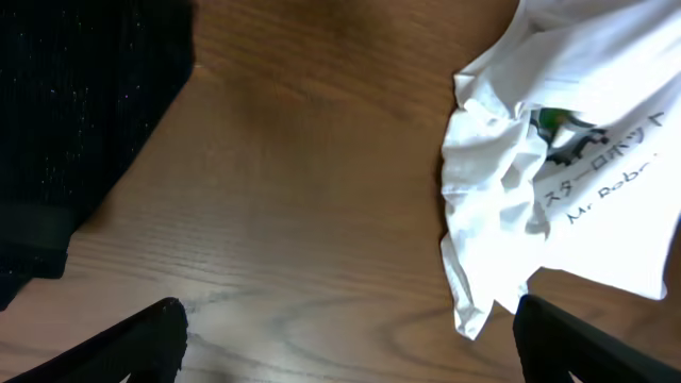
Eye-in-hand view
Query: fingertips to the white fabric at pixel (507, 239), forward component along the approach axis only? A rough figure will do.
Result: 22 cm
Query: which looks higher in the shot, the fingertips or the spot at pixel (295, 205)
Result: the spot at pixel (295, 205)
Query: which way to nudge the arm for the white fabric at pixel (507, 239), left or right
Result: right
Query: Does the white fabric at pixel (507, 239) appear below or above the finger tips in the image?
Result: above
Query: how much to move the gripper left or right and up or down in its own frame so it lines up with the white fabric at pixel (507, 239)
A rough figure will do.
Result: 16 cm right; 12 cm down
